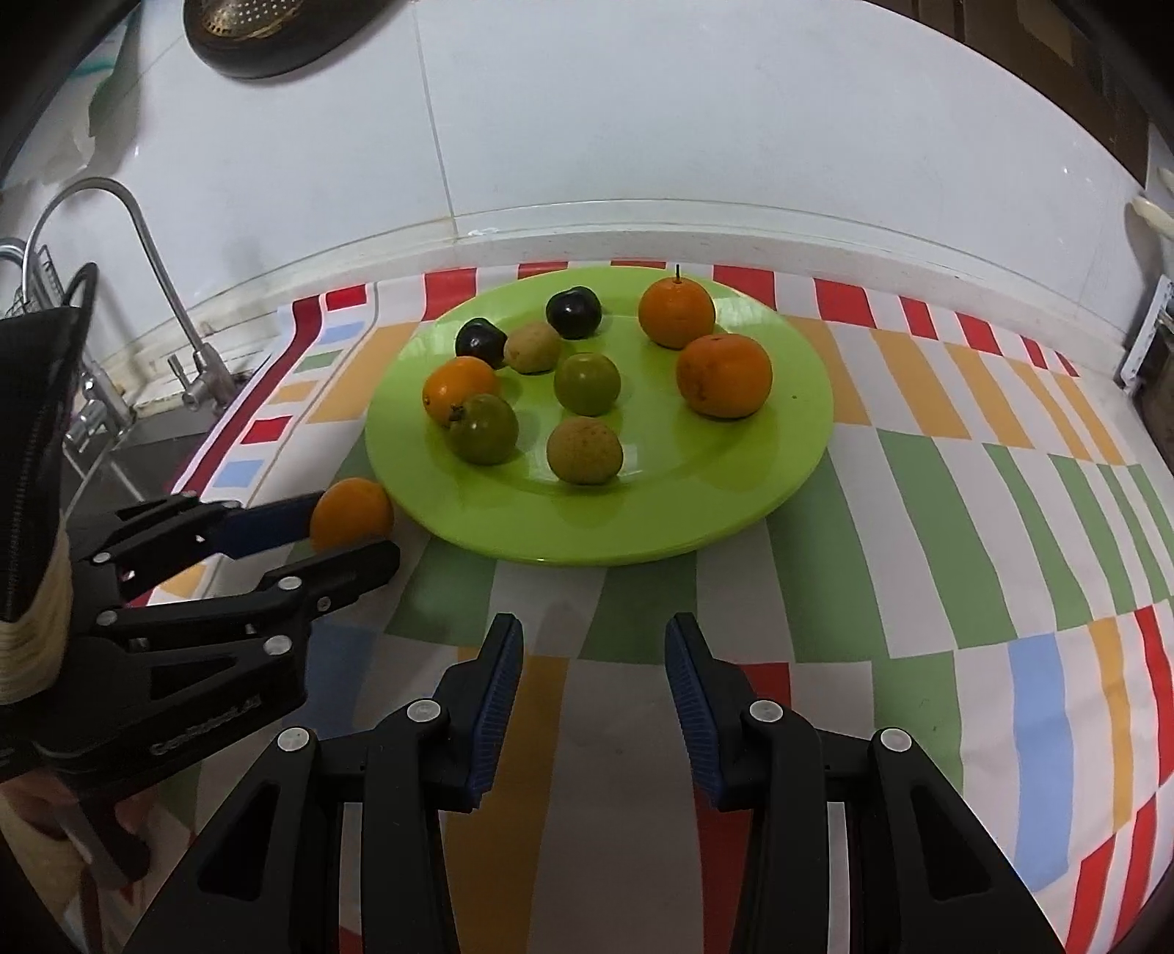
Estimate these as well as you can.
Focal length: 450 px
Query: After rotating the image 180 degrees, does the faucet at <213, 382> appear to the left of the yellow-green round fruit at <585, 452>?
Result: No.
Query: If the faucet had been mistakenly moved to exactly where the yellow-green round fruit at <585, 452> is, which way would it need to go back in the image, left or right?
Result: Left.
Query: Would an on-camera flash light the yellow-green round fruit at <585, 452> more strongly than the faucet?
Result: Yes.
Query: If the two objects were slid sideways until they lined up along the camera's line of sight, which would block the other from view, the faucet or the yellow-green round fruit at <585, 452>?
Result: The yellow-green round fruit.
